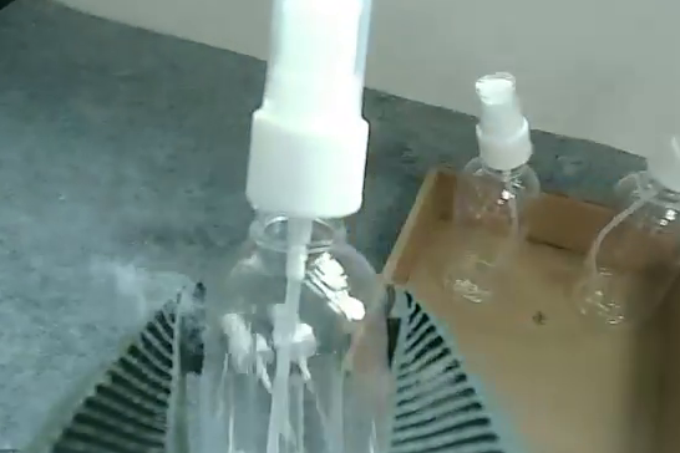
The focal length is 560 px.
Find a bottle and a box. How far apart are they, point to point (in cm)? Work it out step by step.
Bottle: at (497, 193), depth ≈ 26.8 cm
Box: at (599, 400), depth ≈ 28.6 cm
Difference across the image ≈ 12.0 cm
Depth difference = 28.6 - 26.8 = 1.8 cm
Distance = sqrt(difference across the image^2 + depth difference^2) = sqrt(12.0^2 + 1.8^2) = 12.1 cm
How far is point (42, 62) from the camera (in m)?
0.55
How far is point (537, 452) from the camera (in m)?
0.27
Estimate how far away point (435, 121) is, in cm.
44.6
